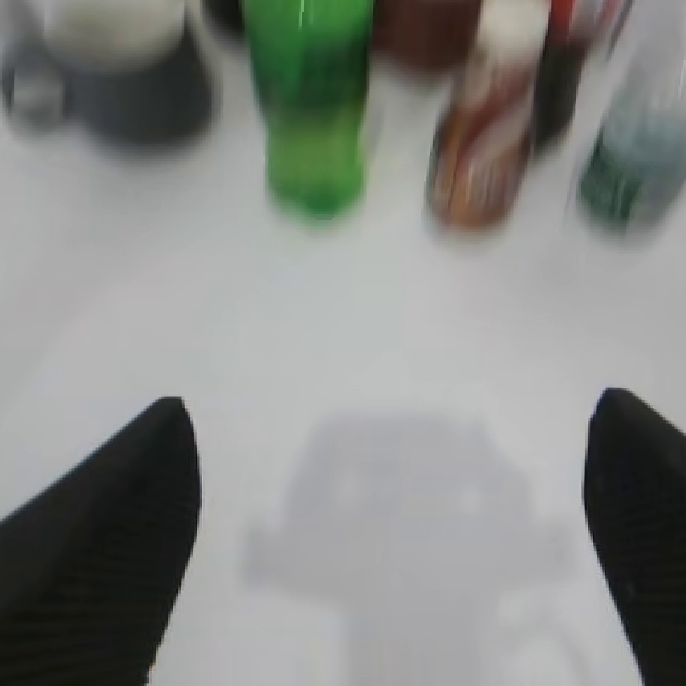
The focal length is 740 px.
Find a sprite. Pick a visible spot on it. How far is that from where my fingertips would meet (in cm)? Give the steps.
Where the fingertips would meet: pixel (397, 452), depth: about 12.1 cm
Sprite: pixel (309, 77), depth: about 35.4 cm
Ahead = object depth - fingertip depth = 35.4 - 12.1 = 23.3 cm
Right of the fingertips: about -4.5 cm
Down from the fingertips: about -13.1 cm
Straight-line distance = sqrt(ahead^2 + right^2 + down^2) = sqrt(23.3^2 + (-4.5)^2 + (-13.1)^2) = 27.1 cm
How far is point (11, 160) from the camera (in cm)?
46.3
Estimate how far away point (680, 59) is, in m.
0.373
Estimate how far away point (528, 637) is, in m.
0.333
